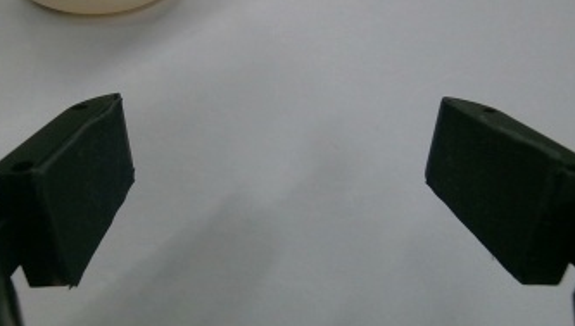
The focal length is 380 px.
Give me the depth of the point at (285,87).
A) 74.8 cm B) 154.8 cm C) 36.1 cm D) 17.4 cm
D

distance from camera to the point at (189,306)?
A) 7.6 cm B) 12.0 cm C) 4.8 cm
B

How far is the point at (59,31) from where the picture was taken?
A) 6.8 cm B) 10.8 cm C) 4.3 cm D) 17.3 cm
D

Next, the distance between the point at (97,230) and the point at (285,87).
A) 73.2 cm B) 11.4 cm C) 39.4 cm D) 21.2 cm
B

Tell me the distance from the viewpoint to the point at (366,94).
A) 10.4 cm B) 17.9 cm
B

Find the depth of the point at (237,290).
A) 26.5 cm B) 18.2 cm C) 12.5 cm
C

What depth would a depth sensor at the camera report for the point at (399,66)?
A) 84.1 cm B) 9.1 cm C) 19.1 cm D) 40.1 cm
C

